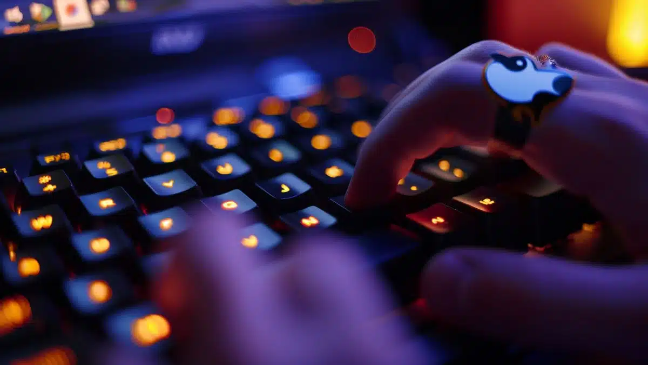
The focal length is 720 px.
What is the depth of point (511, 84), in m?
0.183
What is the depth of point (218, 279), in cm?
13.1
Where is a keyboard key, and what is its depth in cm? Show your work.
Pixel: (443, 226)
Opposite edges: (407, 216), (473, 235)
Apparent span = sqrt((473 - 407)**2 + (235 - 216)**2) = 69 px
Physical span ~ 1.7 cm
Distance from the camera = focal length * physical span / apparent span = 720 * 1.7 / 69 = 17.7 cm
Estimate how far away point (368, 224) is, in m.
0.179
